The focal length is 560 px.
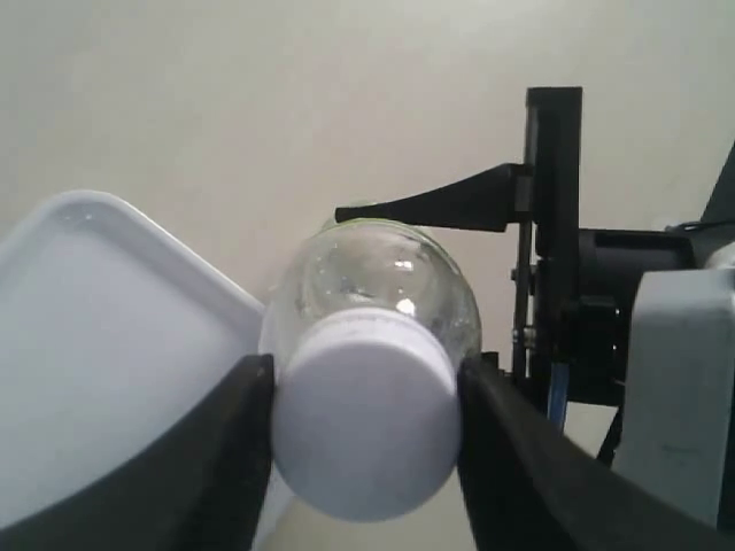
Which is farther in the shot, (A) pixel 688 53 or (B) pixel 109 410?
(A) pixel 688 53

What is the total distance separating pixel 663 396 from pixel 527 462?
0.081 meters

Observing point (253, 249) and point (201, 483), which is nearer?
point (201, 483)

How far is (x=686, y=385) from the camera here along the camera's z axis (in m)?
0.136

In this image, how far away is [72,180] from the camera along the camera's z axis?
0.297 m

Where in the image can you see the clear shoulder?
(379, 270)

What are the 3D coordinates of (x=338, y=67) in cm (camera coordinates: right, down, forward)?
(-1.7, -11.7, 36.2)

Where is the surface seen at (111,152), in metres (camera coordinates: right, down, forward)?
(-0.136, -0.053, 0.306)

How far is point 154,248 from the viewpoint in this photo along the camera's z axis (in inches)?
11.95

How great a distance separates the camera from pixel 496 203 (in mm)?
215

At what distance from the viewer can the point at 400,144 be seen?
0.373m

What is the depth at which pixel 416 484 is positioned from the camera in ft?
0.237

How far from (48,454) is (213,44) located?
0.236 metres

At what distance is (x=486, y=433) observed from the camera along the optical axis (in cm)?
9.3

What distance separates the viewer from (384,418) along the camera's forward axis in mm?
90

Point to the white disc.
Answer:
(365, 428)

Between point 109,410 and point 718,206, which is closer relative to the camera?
point 109,410

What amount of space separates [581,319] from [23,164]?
0.896 feet

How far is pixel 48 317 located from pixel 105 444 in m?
0.070
